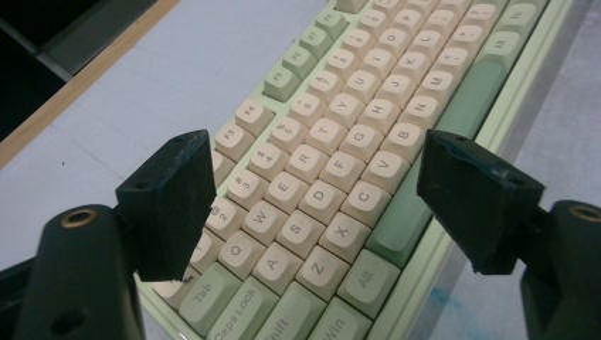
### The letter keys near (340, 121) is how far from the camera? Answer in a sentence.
The letter keys near (340, 121) has a depth from the camera of 16.8 cm.

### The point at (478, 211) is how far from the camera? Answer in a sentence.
The point at (478, 211) has a depth from the camera of 8.0 cm.

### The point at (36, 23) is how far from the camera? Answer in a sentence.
The point at (36, 23) has a depth from the camera of 120.5 cm.

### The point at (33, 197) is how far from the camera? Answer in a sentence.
The point at (33, 197) has a depth from the camera of 26.3 cm.

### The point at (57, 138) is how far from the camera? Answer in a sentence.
The point at (57, 138) has a depth from the camera of 30.0 cm.

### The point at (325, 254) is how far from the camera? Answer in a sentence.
The point at (325, 254) has a depth from the camera of 13.2 cm.

